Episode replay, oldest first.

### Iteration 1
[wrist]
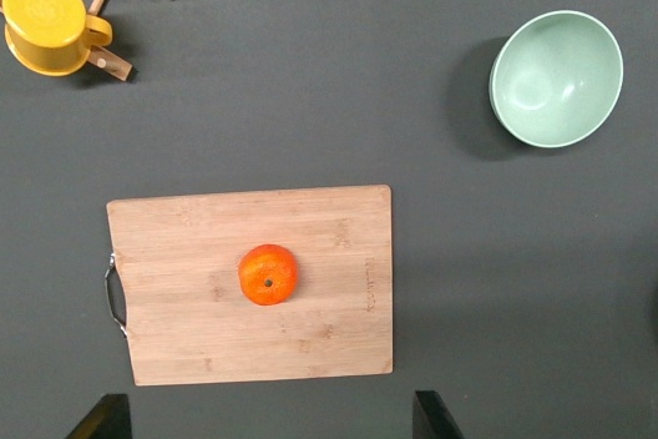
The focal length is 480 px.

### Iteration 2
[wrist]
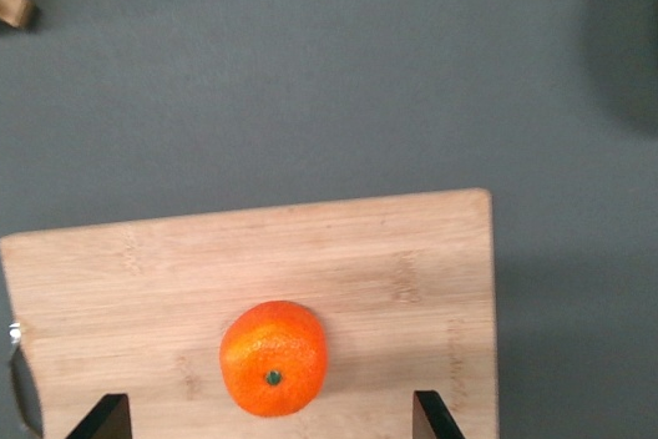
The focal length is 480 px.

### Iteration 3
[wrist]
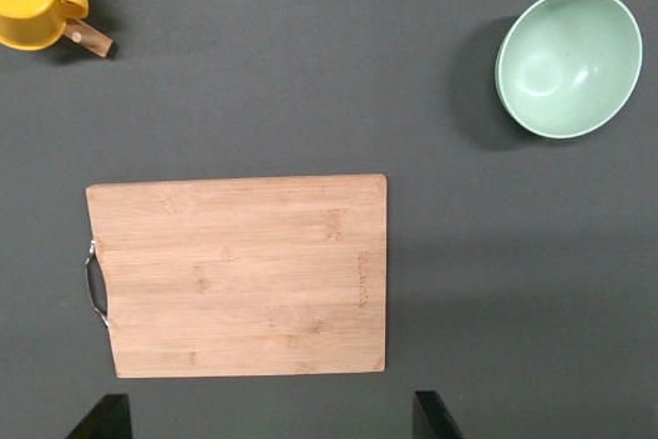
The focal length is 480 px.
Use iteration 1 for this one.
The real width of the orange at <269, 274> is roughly 6.6cm.
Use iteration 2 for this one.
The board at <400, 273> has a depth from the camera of 32.0cm.
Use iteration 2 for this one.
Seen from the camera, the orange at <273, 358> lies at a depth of 27.9cm.
